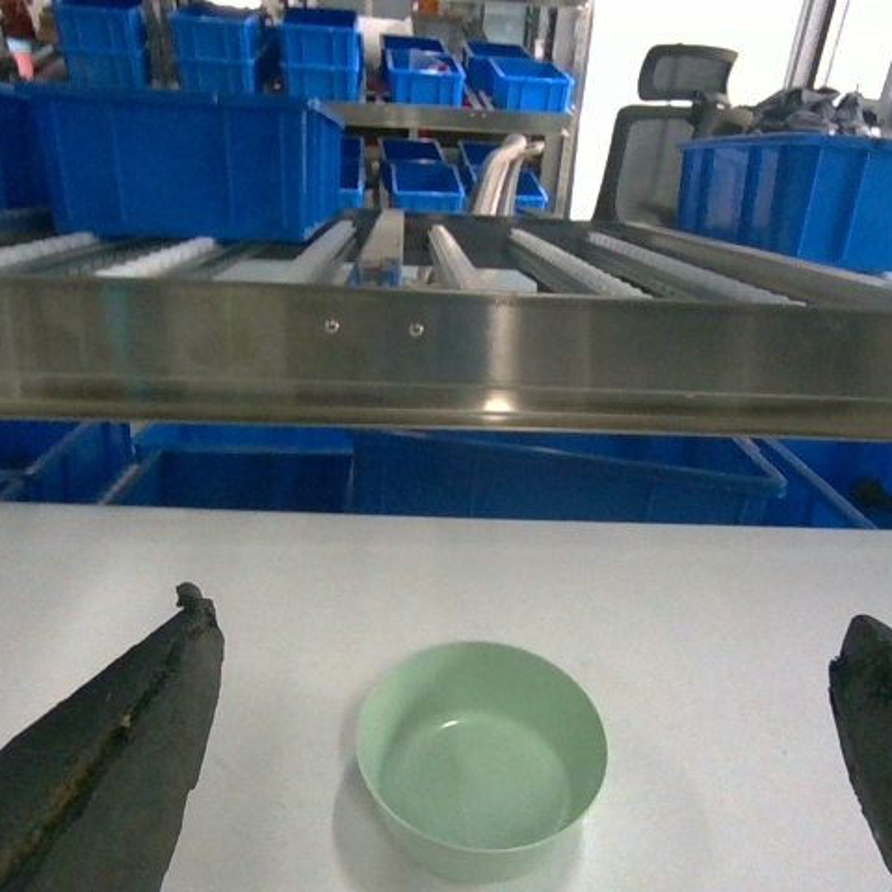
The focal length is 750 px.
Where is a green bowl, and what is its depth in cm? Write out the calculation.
Pixel: (482, 757)
Endpoints: (411, 655), (548, 841)
Size in pixels = √((548 - 411)² + (841 - 655)²) = 231 px
True size ≈ 11.1 cm
Distance = focal length × true size / size in pixels = 750 × 11.1 / 231 = 36.0 cm
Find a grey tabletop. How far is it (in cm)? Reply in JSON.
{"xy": [39, 577], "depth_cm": 50.0}
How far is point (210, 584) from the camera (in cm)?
50.1
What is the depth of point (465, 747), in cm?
40.0
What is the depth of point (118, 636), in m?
0.455
